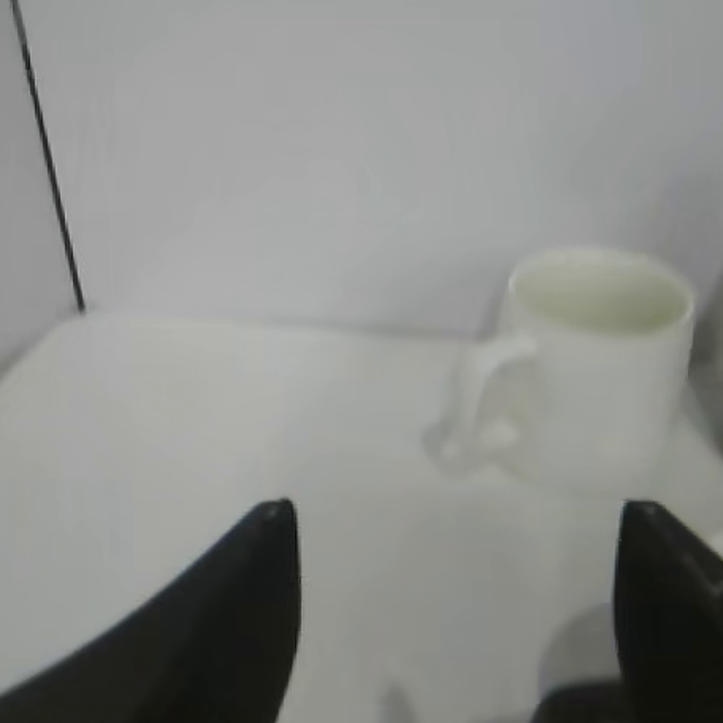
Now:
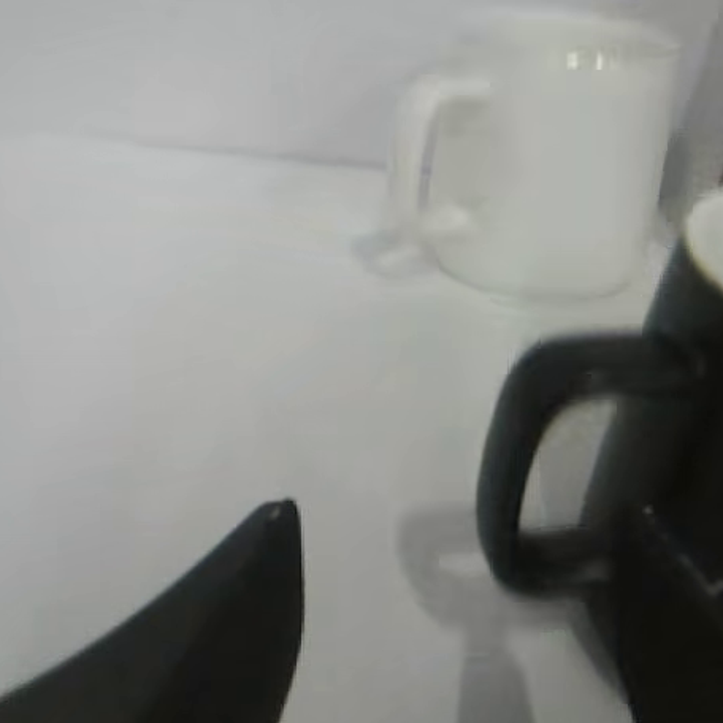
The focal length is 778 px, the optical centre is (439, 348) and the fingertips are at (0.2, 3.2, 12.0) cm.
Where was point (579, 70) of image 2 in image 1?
[604, 345]
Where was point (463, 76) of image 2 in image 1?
[515, 341]
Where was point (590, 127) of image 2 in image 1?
[615, 381]
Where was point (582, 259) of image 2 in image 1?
[610, 464]
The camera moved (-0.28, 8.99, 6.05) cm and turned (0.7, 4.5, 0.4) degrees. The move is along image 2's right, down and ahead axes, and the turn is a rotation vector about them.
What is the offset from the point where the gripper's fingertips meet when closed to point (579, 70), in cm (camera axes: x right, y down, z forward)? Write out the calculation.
Same point in image 1: (604, 345)
Lens distortion: small
Corrected for the turn = (604, 345) rotated by (-0.7, -4.5, -0.4) degrees = (541, 354)
Disparity in y = 354 - 70 = 284 px
Pixels from centre = 354 - 348 = 6 px
Depth = (focal length * move down - pixels from centre * move ahead) / disparity = (778 * 8.99 - 6 * 6.05) / 284 = (6994.22 - 36.3) / 284 = 6957.92 / 284 = 24.5 cm
Right of the camera = (x - centre x) * depth / focal length = (579 - 439) * 24.5 / 778 = 4.4 cm
Down from the camera = (y - centre y) * depth / focal length = (70 - 348) * 24.5 / 778 = -8.8 cm
From the fingertips = (right, down, depth) - fingertips = (4.4, -8.8, 24.5) - (0.2, 3.2, 12.0) = (4.2, -12.0, 12.5) cm
Would the fingertips close on that exact spot? no
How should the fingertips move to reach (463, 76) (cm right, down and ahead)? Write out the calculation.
Same point in image 1: (515, 341)
Lens distortion: small
Corrected for the turn = (515, 341) rotated by (-0.7, -4.5, -0.4) degrees = (454, 350)
Disparity in y = 350 - 76 = 274 px
Pixels from centre = 350 - 348 = 2 px
Depth = (focal length * move down - pixels from centre * move ahead) / disparity = (778 * 8.99 - 2 * 6.05) / 274 = (6994.22 - 12.1) / 274 = 6982.12 / 274 = 25.5 cm
Right of the camera = (x - centre x) * depth / focal length = (463 - 439) * 25.5 / 778 = 0.8 cm
Down from the camera = (y - centre y) * depth / focal length = (76 - 348) * 25.5 / 778 = -8.9 cm
From the fingertips = (right, down, depth) - fingertips = (0.8, -8.9, 25.5) - (0.2, 3.2, 12.0) = (0.6, -12.1, 13.5) cm
Would the fingertips close on that exact spot? no
